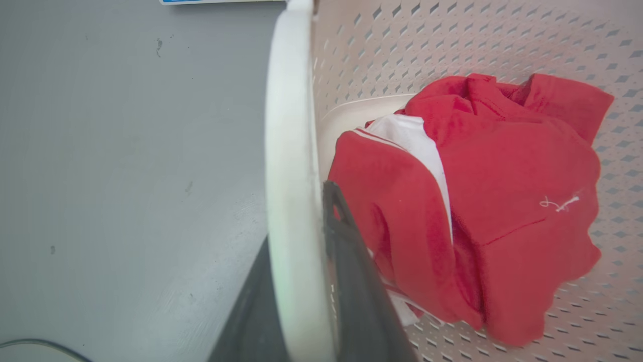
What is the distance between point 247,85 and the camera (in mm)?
383

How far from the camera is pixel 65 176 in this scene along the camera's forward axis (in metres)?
0.37

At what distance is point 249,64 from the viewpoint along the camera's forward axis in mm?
386
